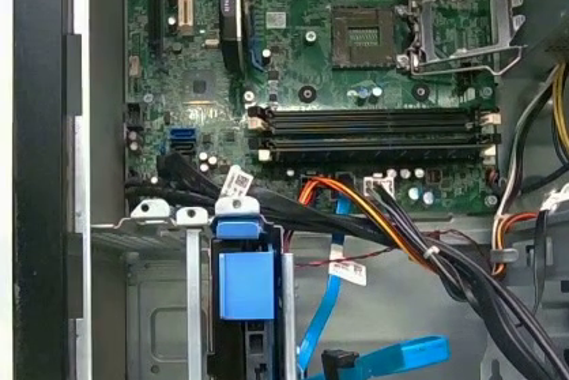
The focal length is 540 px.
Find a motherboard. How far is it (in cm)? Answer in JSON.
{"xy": [351, 48], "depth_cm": 35.7}
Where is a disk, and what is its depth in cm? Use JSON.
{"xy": [257, 379], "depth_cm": 21.5}
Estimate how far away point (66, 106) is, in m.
0.201
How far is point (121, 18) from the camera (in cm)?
35.4
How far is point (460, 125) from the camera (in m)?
0.348
